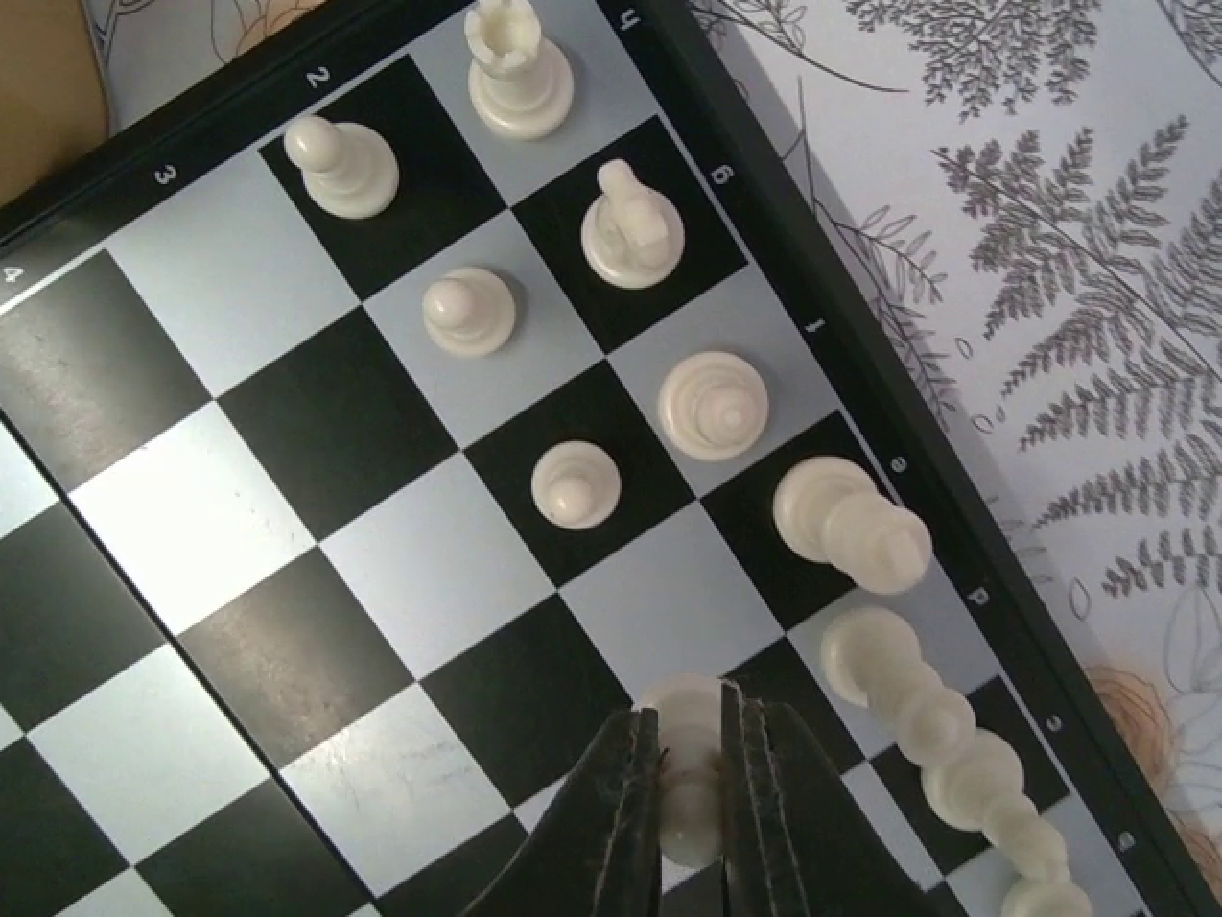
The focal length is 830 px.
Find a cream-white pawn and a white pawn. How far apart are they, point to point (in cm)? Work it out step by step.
Cream-white pawn: pixel (574, 474), depth ≈ 14.5 cm
White pawn: pixel (342, 158), depth ≈ 13.2 cm
Offset across the image ≈ 6.3 cm
Depth offset = 14.5 − 13.2 = 1.3 cm
Straight-line distance = √(offset across the image² + depth offset²) = √(6.3² + 1.3²) = 6.4 cm
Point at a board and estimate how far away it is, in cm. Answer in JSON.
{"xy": [258, 657], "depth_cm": 15.2}
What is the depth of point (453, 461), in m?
0.15
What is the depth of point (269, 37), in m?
0.14
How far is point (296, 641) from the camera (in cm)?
15.2
